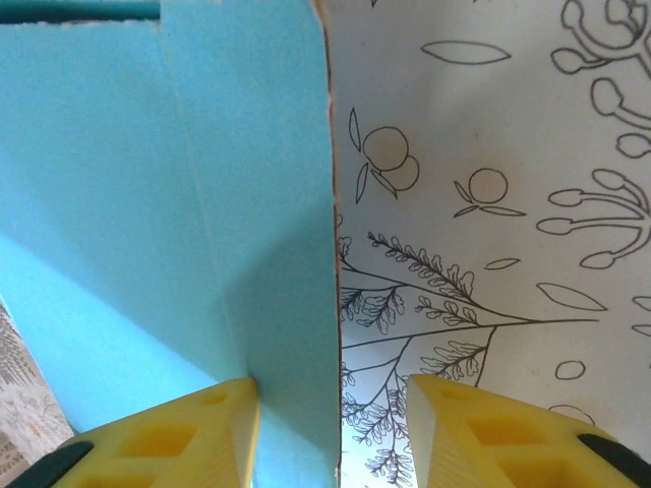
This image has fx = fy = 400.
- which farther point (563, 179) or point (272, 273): point (272, 273)
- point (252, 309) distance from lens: 9 centimeters
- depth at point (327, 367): 10 centimeters
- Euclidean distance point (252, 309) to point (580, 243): 7 centimeters
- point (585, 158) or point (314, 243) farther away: point (314, 243)
